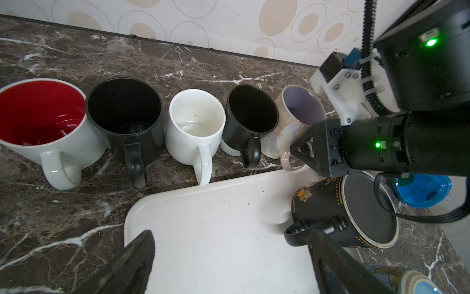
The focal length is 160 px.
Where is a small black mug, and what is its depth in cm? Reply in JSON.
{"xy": [252, 113], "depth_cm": 31.2}
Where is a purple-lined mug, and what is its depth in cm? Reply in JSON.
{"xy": [301, 109], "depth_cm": 31.8}
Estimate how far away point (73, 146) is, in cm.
18.8
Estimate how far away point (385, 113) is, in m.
0.183
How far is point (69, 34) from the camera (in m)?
0.320
